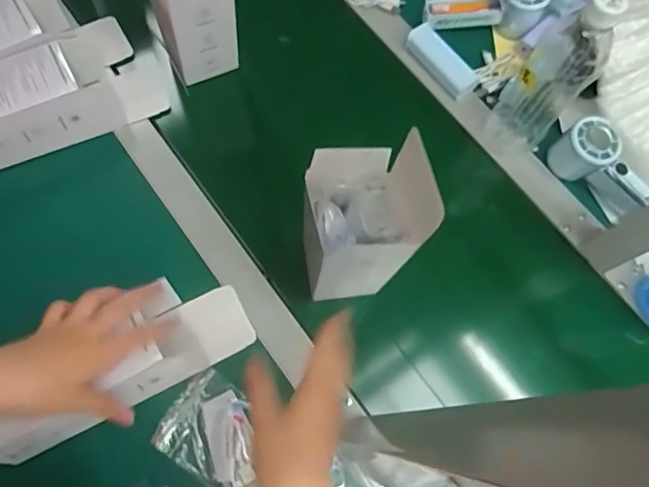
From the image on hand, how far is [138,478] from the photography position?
1.581 ft

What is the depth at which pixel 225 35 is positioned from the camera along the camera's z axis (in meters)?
0.577

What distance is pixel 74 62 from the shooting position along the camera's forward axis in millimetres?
584

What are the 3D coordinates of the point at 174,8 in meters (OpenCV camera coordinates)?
(-0.156, -0.245, 0.532)

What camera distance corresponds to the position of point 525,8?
642mm

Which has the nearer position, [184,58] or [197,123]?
[184,58]

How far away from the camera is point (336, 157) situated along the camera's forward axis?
1.333ft

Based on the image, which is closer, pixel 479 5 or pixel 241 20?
pixel 479 5

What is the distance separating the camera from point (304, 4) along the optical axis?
74.0 centimetres

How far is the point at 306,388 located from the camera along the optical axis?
0.351 metres

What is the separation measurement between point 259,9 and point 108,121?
296mm

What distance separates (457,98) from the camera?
644 millimetres

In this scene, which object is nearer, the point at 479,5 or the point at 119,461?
the point at 119,461

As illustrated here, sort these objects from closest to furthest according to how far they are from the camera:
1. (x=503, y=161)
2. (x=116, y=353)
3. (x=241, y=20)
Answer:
(x=116, y=353), (x=503, y=161), (x=241, y=20)

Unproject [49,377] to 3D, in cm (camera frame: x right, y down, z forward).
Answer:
(-20.6, 10.0, 38.4)

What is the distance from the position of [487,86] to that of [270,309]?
0.389 metres

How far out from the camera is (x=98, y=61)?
61.4 cm

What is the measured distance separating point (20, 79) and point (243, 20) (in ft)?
1.074

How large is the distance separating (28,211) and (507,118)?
1.846 feet

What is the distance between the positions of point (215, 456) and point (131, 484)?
0.079 m

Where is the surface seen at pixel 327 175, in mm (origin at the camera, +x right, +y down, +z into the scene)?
(2, -56, 421)

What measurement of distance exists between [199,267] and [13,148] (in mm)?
238

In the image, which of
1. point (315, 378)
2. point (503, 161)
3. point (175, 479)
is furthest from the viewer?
point (503, 161)
